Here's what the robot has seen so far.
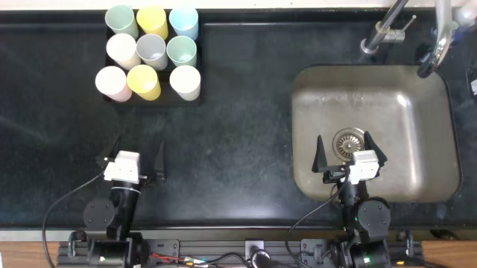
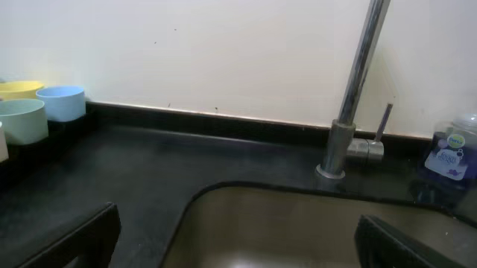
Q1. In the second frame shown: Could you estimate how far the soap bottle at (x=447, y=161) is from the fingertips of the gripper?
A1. roughly 448 millimeters

